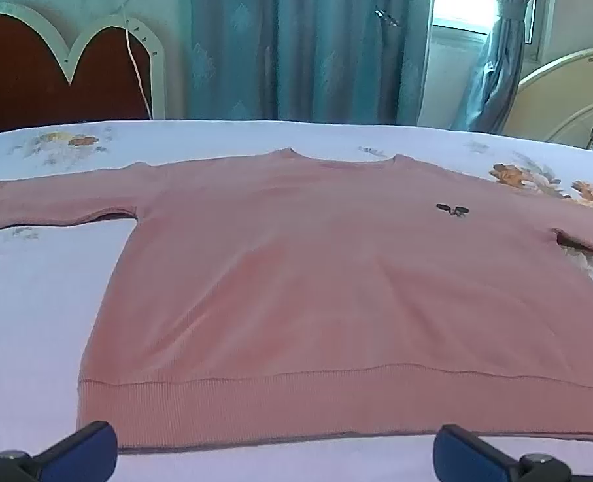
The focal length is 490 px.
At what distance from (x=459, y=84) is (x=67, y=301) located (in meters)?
1.776

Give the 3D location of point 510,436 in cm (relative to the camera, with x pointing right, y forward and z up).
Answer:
(14.7, 28.8, -12.7)

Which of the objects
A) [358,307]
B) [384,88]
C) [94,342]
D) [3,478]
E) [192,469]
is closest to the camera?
[3,478]

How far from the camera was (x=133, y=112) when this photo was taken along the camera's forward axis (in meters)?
1.802

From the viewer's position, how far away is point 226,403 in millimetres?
301

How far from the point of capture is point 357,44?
168.0cm

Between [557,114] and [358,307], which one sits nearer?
[358,307]

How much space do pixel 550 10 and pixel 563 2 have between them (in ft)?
0.266

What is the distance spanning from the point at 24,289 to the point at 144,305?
0.425 feet

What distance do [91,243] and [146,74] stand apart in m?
1.463

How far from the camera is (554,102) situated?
1741mm

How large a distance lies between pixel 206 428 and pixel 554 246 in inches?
19.21

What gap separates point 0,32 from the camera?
5.353 feet

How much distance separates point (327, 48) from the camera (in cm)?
167.6

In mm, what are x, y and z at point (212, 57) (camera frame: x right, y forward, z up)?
(-297, 1688, 681)

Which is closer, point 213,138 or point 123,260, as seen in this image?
point 123,260

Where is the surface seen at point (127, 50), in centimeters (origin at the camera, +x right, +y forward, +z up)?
(-63.2, 170.5, 75.5)

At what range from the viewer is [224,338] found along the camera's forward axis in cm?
35.9

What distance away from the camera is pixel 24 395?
0.288 meters

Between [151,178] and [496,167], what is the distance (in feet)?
1.950

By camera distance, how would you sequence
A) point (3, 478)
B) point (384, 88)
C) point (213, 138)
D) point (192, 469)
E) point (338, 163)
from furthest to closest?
point (384, 88)
point (213, 138)
point (338, 163)
point (192, 469)
point (3, 478)

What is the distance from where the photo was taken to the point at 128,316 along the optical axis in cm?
37.4

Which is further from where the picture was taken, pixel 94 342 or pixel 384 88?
pixel 384 88
